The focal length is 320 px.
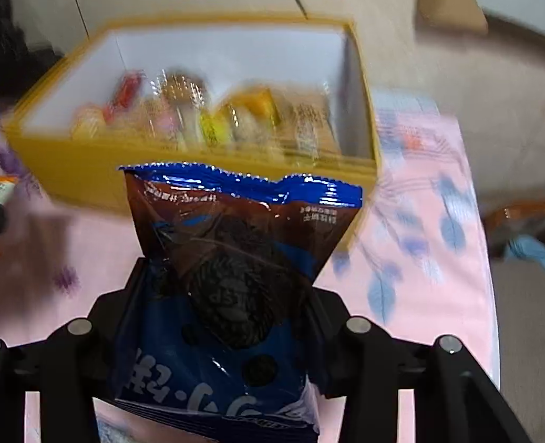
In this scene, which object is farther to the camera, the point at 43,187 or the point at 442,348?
the point at 43,187

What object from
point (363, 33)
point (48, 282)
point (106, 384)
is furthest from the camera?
point (363, 33)

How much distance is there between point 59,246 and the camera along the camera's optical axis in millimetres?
282

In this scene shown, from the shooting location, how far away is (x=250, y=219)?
0.090m

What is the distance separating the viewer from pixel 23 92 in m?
0.361

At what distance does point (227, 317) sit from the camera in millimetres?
95

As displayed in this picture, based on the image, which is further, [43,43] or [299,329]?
[43,43]

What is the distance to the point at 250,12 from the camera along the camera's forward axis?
1.148ft

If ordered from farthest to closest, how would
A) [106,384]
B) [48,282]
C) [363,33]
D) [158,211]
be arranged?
[363,33]
[48,282]
[158,211]
[106,384]

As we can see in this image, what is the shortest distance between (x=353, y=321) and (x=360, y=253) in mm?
211

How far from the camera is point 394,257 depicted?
28.4 cm

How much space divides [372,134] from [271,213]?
143 mm

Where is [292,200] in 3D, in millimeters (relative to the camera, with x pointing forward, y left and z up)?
(87, -6, 6)

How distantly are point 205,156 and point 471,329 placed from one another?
26.9 cm

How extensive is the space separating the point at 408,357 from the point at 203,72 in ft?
1.346

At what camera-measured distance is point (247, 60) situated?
0.366 metres

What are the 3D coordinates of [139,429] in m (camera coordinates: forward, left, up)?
(0.198, 0.094, -0.166)

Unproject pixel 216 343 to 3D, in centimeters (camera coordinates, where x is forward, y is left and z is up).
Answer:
(9.5, 1.6, -3.9)

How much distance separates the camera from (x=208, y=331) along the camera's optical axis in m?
0.095

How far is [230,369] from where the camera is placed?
9.3cm

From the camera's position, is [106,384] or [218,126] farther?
[218,126]

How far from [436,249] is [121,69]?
0.458 metres
